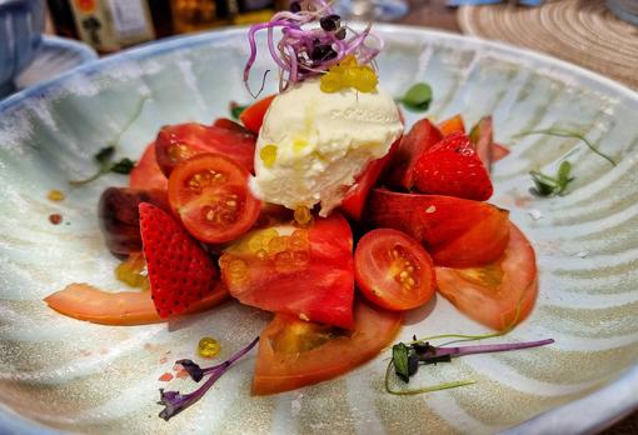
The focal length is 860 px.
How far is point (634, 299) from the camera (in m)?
0.24
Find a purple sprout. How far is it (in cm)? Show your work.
Pixel: (197, 375)
Opposite edges: (159, 414), (258, 338)
Size in pixels = √((258 - 159)² + (414 - 338)²) = 125 px
Real size ≈ 3.4 cm
Distance from the camera = focal length × real size / size in pixels = 860 × 3.4 / 125 = 23.4 cm
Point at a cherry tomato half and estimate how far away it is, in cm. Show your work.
Pixel: (213, 198)
Opposite edges: (180, 163), (244, 231)
Size in pixels = √((244 - 180)² + (231 - 163)²) = 93 px
Real size ≈ 3.0 cm
Distance from the camera = focal length × real size / size in pixels = 860 × 3.0 / 93 = 27.7 cm
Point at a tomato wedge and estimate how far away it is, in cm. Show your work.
Pixel: (119, 305)
Opposite edges: (44, 300), (224, 300)
Size in pixels = 224 - 44 = 180 px
Real size ≈ 5.5 cm
Distance from the camera = focal length × real size / size in pixels = 860 × 5.5 / 180 = 26.3 cm
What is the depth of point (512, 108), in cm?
33.3
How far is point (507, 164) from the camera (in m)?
0.32
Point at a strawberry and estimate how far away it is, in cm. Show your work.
Pixel: (174, 263)
Opposite edges: (148, 203), (190, 304)
Size in pixels = √((190 - 148)² + (304 - 203)²) = 109 px
Real size ≈ 3.3 cm
Distance from the camera = focal length × real size / size in pixels = 860 × 3.3 / 109 = 26.0 cm
